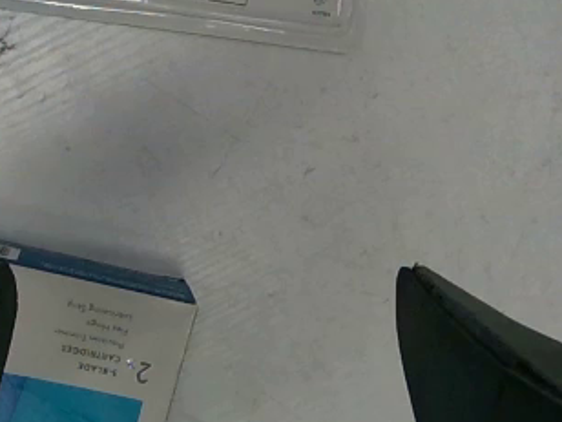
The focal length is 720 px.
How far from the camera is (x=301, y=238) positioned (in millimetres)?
310

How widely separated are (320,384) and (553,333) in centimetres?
11.8

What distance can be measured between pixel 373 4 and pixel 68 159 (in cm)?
14.1

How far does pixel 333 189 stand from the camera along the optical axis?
31.0 centimetres

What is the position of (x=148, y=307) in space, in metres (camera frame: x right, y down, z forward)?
(-0.048, 0.035, 0.260)

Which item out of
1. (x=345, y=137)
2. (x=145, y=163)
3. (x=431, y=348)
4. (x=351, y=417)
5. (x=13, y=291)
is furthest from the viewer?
(x=351, y=417)

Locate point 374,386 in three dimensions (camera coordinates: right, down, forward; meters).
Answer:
(0.042, 0.079, 0.331)

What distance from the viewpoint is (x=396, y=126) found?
12.34 inches

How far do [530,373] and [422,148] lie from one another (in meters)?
0.234

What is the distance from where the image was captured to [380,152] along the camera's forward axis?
0.313m

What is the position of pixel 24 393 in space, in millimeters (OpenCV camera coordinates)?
(-92, 66, 253)

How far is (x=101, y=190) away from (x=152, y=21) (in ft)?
0.229

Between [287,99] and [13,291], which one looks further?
[287,99]

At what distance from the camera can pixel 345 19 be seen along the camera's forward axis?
0.299 meters

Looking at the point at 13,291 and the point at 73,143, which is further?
the point at 73,143

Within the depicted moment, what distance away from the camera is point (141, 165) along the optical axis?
11.24 inches

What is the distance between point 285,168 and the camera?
0.303m

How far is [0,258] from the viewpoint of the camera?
0.806 feet

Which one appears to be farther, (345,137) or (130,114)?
(345,137)

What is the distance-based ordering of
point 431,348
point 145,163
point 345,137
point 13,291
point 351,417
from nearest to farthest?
point 431,348
point 13,291
point 145,163
point 345,137
point 351,417

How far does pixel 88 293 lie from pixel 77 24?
0.338ft

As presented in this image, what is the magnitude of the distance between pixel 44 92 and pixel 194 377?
0.133 m

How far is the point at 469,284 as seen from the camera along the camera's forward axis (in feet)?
1.102
